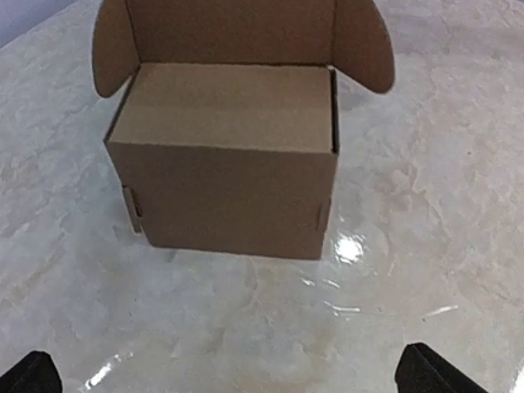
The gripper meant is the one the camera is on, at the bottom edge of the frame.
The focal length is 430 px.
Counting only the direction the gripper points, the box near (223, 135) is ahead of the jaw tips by 125mm.
